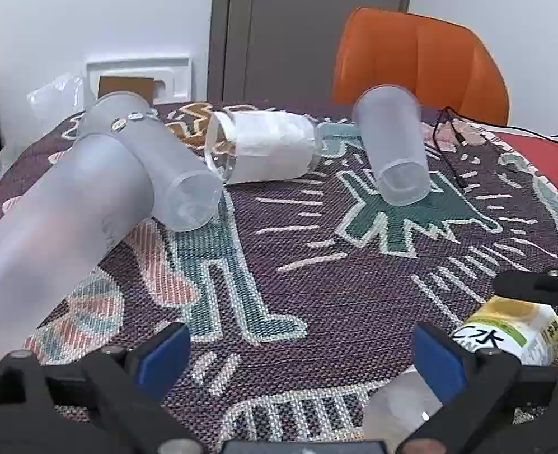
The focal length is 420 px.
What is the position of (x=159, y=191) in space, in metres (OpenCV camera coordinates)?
(-0.089, -0.026, 0.300)

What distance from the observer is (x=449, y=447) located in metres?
0.06

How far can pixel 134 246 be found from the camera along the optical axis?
31.0 cm

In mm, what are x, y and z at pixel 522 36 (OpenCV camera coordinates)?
(745, -595, 1034)

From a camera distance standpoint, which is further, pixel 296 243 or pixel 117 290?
pixel 296 243

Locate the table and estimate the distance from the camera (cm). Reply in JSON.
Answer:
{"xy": [307, 297], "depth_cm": 28.6}

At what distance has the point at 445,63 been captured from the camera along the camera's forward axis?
878 millimetres

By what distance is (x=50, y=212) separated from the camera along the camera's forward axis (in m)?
0.23

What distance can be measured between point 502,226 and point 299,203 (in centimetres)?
21.2

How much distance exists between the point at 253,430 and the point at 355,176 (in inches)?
11.86

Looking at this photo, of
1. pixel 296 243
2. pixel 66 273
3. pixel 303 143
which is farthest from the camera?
pixel 303 143

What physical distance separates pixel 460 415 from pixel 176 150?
298 millimetres

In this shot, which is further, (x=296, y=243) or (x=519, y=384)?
(x=296, y=243)

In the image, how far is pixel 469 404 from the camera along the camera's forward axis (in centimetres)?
7.0

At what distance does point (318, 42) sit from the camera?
1673mm

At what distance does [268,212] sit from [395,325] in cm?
15.4

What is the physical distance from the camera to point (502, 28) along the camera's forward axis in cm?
111.0

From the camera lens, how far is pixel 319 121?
558mm
